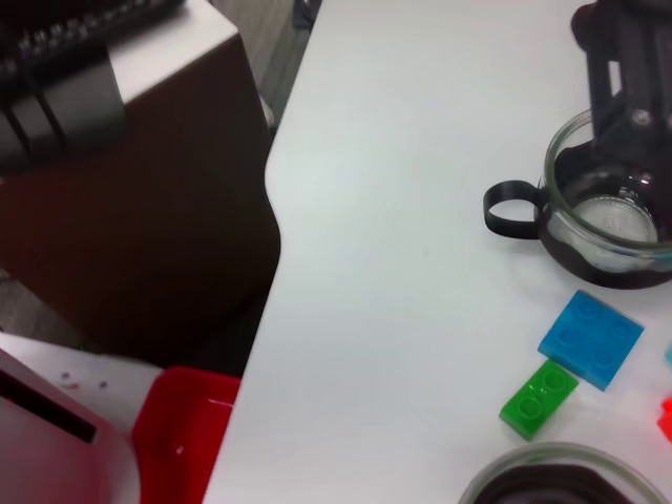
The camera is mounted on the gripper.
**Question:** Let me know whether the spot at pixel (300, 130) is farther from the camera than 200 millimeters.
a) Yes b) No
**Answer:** a)

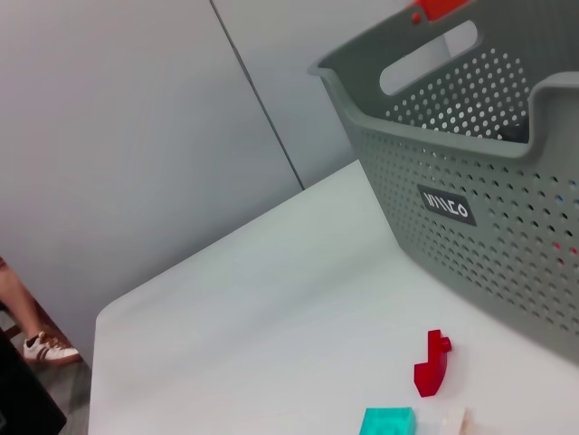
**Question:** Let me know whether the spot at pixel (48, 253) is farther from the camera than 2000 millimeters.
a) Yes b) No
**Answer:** b)

